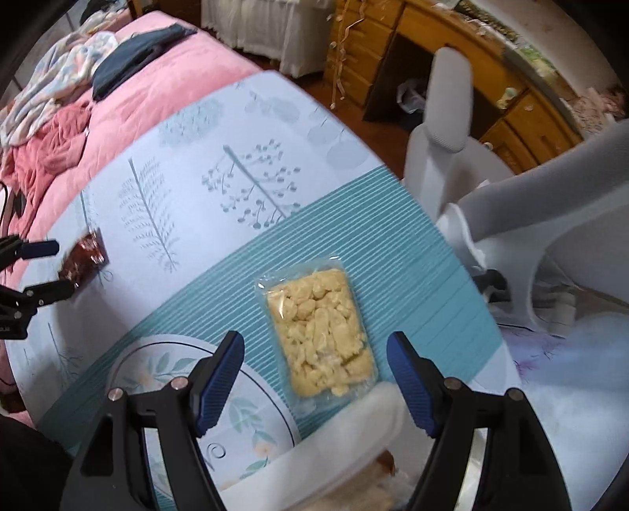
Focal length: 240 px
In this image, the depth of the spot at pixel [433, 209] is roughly 29.7 centimetres.
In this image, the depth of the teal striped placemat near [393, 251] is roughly 21.0 centimetres.
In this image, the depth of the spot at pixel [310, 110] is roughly 23.5 centimetres.
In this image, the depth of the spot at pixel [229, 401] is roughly 17.1 centimetres.
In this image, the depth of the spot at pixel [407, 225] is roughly 21.7 centimetres.
